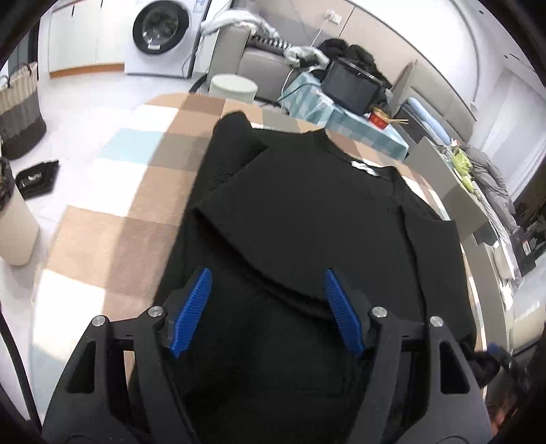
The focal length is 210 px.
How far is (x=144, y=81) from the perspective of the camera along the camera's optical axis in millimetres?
1336

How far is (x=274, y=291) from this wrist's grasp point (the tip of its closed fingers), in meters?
0.04

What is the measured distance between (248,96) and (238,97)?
68mm

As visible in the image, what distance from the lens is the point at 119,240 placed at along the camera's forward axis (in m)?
0.14

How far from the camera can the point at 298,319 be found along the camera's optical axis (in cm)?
15.0

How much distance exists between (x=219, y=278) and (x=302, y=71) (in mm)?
1565

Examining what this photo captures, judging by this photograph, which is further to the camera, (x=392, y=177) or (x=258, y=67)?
(x=258, y=67)

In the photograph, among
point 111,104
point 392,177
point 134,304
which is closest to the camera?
point 134,304

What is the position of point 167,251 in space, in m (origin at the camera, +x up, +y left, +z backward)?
(-0.030, 0.081, -0.156)

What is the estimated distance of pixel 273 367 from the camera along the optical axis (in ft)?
0.39

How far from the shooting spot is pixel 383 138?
91.8 cm

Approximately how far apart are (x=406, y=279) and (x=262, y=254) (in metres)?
0.19

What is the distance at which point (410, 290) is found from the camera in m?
0.20

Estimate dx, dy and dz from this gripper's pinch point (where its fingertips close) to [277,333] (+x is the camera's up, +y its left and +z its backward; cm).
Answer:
(-5.3, -0.8, -0.8)

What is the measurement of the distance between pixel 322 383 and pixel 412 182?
0.46 metres

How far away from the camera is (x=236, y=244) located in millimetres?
166

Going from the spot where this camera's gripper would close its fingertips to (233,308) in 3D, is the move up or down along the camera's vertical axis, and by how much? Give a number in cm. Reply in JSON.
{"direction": "down", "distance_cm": 3.4}

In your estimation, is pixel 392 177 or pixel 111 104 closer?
pixel 392 177

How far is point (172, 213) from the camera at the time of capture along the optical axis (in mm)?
177

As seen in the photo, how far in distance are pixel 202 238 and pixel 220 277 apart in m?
0.03

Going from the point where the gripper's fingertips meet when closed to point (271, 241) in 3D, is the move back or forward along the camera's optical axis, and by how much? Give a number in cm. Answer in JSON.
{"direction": "forward", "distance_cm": 5.0}

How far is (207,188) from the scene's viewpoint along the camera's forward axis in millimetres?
190

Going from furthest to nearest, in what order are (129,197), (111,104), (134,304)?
1. (111,104)
2. (129,197)
3. (134,304)

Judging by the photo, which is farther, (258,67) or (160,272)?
(258,67)

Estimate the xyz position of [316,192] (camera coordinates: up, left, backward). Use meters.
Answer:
(0.026, -0.058, -0.241)

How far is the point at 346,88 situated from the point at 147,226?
3.195ft

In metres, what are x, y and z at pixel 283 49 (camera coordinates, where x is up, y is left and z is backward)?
(1.272, -0.125, -1.251)
